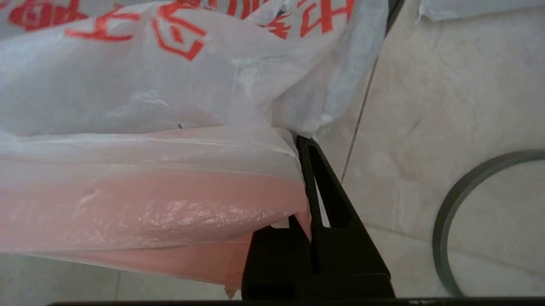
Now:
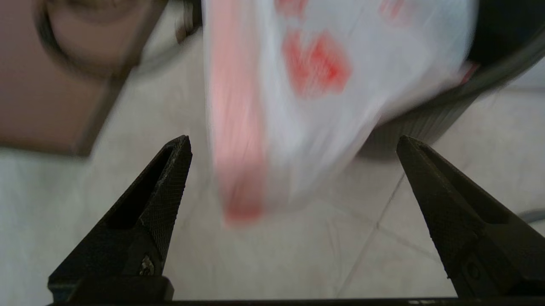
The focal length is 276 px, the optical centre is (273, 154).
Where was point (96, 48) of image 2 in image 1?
out of view
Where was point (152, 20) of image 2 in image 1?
out of view
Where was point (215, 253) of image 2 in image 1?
[164, 285]
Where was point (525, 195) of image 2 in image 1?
[478, 144]
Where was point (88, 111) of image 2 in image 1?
out of view
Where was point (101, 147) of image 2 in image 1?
out of view
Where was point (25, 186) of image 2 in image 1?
out of view
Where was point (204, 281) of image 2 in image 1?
out of view
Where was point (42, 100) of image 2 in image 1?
out of view
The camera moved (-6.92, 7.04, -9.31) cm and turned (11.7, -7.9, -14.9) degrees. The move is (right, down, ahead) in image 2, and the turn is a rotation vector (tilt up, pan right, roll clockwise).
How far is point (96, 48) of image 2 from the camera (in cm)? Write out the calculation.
In image 1: out of view, so can't triangulate
Estimated depth ≈ 56.5 cm
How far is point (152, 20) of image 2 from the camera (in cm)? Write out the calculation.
In image 1: out of view, so can't triangulate
Estimated depth ≈ 62.6 cm
